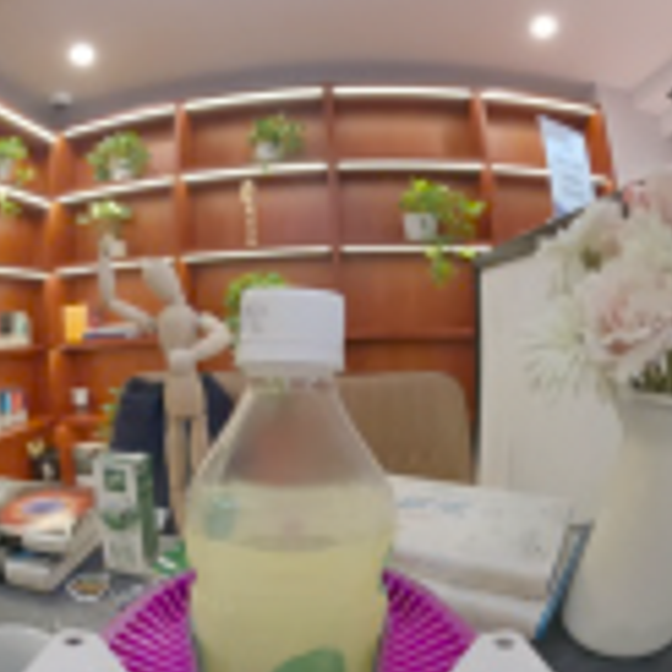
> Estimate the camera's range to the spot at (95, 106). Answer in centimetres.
about 229 centimetres
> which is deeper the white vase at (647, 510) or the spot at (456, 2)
the spot at (456, 2)
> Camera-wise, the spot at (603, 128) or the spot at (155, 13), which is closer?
the spot at (155, 13)
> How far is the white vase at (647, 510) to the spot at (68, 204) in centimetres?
about 289 centimetres
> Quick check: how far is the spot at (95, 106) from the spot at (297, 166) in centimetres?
about 129 centimetres
